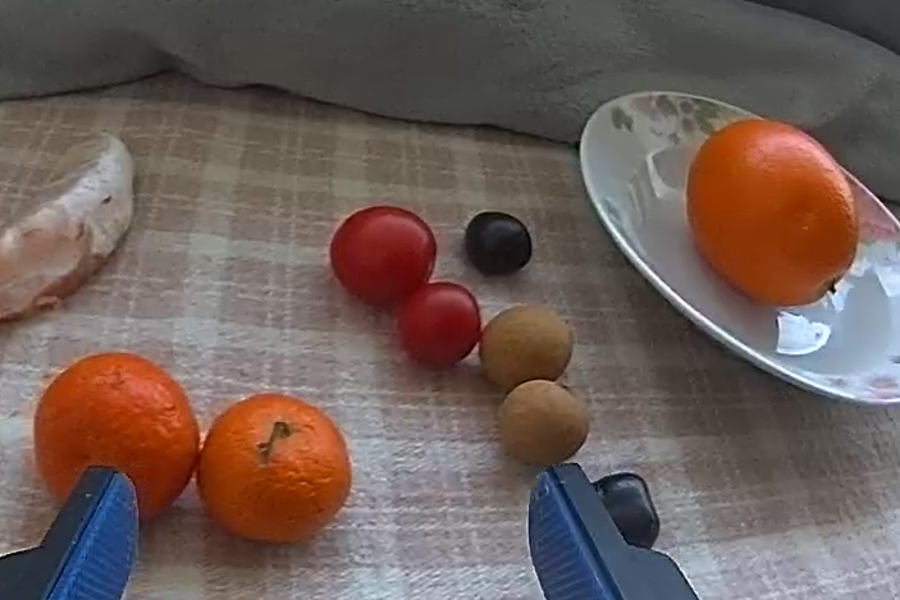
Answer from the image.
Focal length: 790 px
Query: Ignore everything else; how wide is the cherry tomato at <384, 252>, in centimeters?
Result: About 3.2 cm, judging by the image.
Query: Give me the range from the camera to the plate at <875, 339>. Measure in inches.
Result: Looks like 10.5 in.
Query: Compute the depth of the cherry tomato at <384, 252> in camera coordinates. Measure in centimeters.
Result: Close to 24.2 cm.
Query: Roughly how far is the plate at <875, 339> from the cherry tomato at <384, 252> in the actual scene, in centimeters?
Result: About 20.9 cm.
